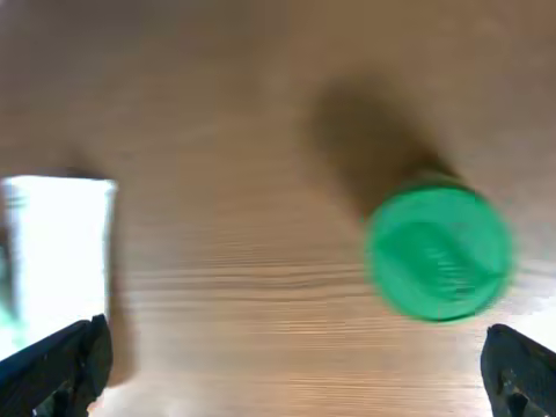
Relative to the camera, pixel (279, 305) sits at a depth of 11.4 inches.
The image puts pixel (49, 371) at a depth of 3.0 inches.
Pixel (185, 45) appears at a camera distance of 10.8 inches.
